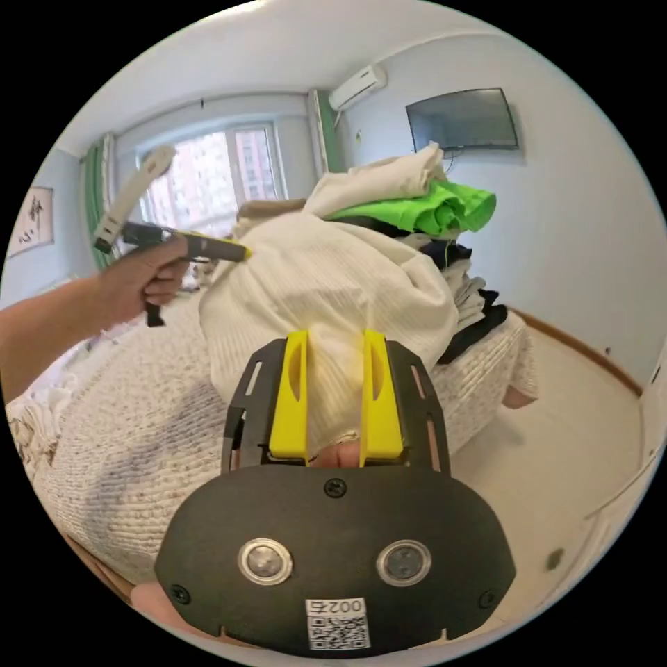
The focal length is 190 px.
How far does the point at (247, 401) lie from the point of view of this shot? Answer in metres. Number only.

0.073

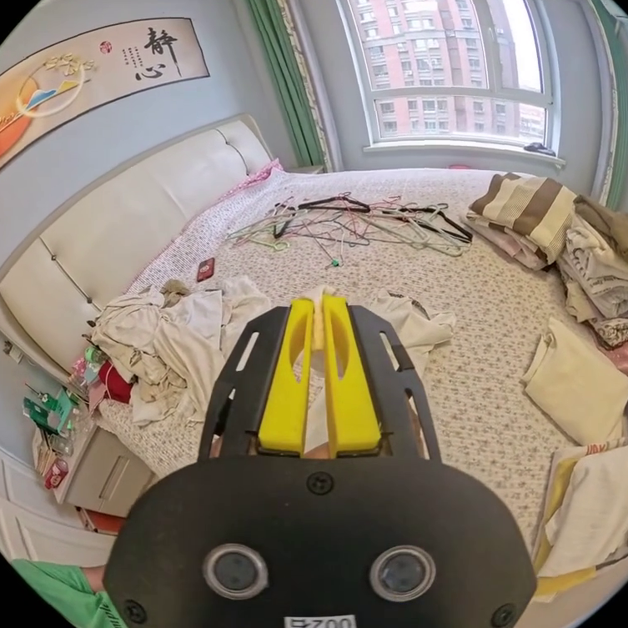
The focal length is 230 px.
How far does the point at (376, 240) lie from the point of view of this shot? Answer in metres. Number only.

0.880

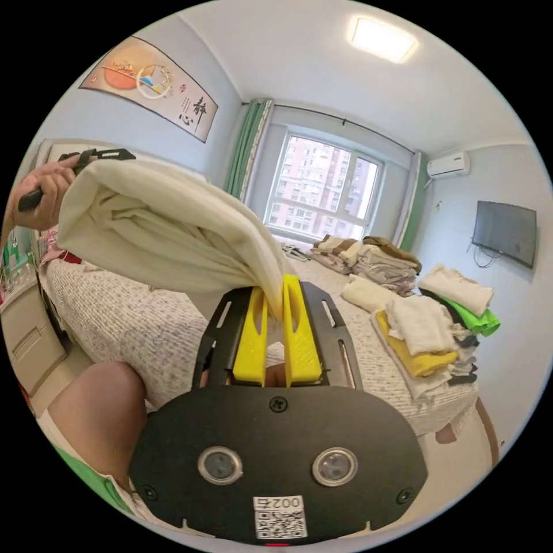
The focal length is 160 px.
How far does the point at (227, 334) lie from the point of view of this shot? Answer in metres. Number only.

0.074

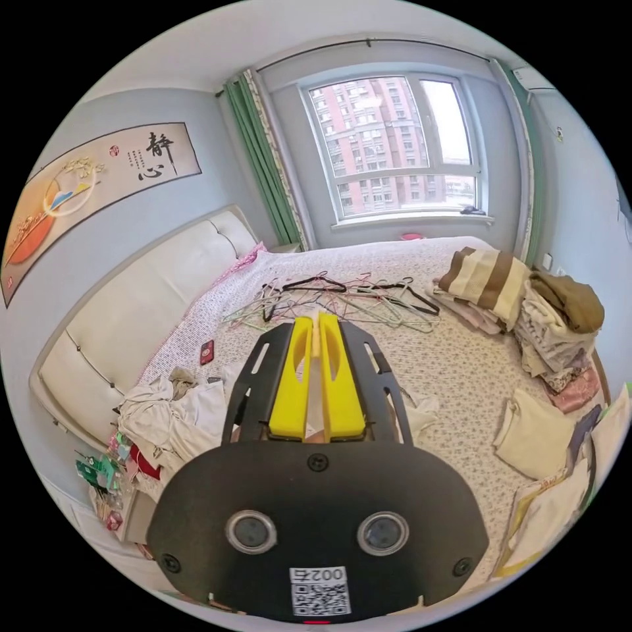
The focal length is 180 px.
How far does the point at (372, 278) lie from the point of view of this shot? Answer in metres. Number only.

0.991

